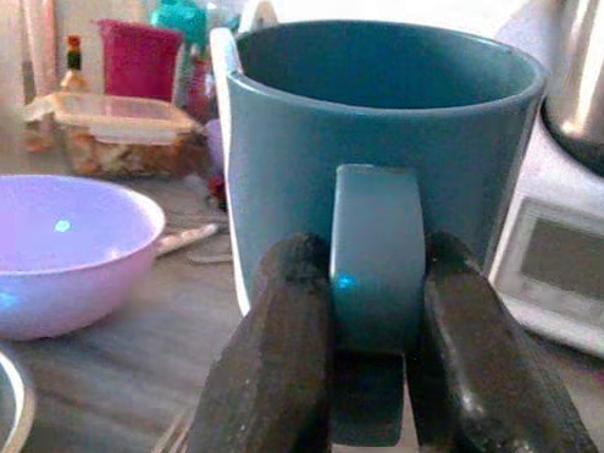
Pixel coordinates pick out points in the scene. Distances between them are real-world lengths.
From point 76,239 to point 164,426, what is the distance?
0.486 feet

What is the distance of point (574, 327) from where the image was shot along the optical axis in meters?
0.331

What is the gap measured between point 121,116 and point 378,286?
0.526 m

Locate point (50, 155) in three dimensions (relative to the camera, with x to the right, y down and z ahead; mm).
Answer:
(-263, -74, 528)

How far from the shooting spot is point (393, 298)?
0.072 meters

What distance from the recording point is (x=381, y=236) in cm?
7.6

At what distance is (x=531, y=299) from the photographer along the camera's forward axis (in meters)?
0.343

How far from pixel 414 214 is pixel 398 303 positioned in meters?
0.016

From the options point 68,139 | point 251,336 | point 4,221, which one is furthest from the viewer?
point 68,139

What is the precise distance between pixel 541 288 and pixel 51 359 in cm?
31.6

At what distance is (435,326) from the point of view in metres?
0.065

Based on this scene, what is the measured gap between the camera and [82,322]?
0.270 metres

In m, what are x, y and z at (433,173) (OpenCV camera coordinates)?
(0.025, -0.010, 0.091)

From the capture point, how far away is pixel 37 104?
54.0 centimetres

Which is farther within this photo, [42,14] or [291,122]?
[42,14]

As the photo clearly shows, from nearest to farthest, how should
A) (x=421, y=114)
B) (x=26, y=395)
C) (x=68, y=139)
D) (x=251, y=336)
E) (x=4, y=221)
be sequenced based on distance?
(x=251, y=336), (x=421, y=114), (x=26, y=395), (x=4, y=221), (x=68, y=139)

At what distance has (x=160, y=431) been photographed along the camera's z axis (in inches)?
9.58

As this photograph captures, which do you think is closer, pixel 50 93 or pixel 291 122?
pixel 291 122

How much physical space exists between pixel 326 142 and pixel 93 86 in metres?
0.671

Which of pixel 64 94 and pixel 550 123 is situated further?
pixel 64 94

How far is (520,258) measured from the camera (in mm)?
353

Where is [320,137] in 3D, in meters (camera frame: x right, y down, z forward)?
(0.003, -0.016, 0.089)
